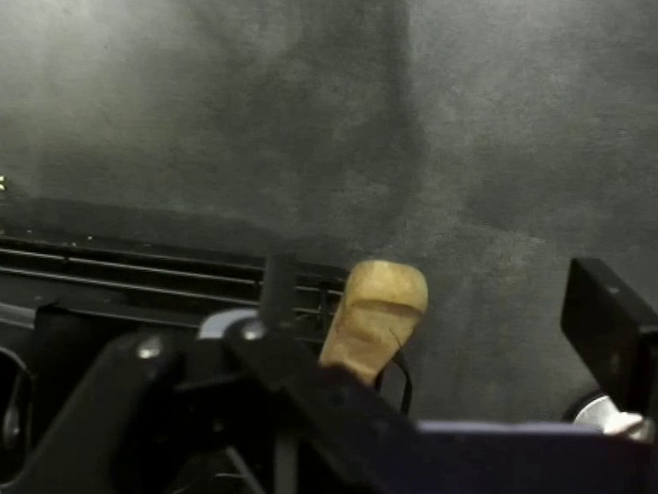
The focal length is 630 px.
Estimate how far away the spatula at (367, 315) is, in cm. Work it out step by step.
Real span ≈ 2.8 cm
Endpoints: (338, 302), (412, 336)
Span in pixels = √((412 − 338)² + (336 − 302)²) = 81 px
Distance from the camera = focal length × real span / span in pixels = 630 × 2.8 / 81 = 21.8 cm
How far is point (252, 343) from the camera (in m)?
0.12
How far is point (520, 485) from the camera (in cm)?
8.3
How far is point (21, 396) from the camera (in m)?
0.21
